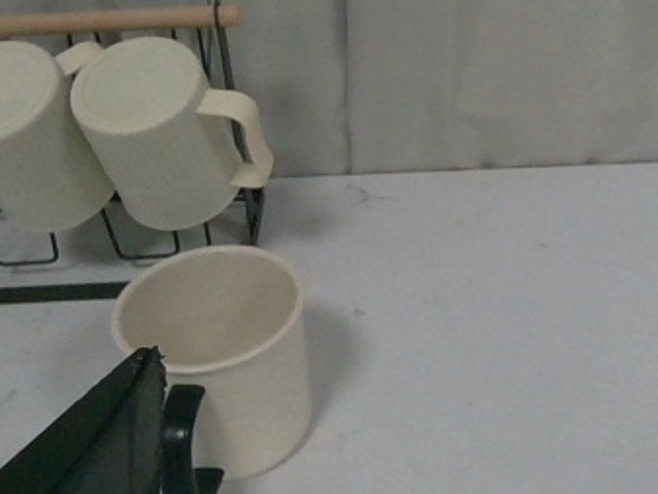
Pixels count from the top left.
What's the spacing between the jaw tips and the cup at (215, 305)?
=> About 35.4 centimetres.
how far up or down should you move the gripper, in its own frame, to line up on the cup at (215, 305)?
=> 21.0 centimetres down.
